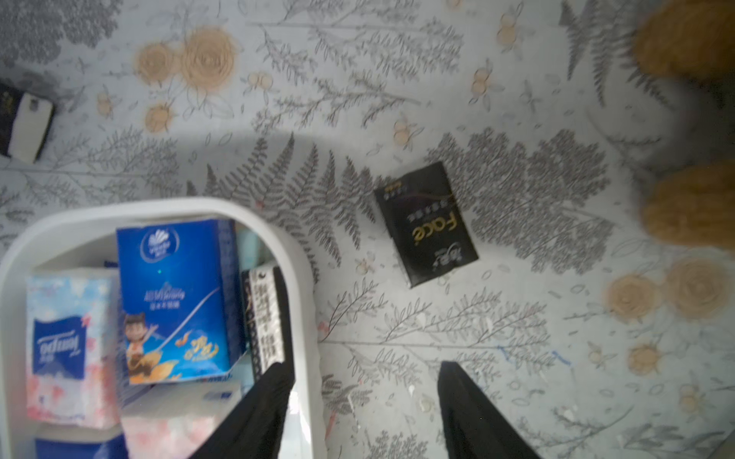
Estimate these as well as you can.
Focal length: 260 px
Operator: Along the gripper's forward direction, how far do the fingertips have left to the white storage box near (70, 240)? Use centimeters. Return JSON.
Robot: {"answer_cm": 6}
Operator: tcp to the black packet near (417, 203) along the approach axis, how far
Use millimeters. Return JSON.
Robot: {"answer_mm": 84}
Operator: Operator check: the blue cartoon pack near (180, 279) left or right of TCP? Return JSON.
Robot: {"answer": "left"}
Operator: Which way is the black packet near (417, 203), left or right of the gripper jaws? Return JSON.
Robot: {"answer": "right"}
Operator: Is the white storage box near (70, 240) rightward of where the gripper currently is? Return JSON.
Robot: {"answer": false}
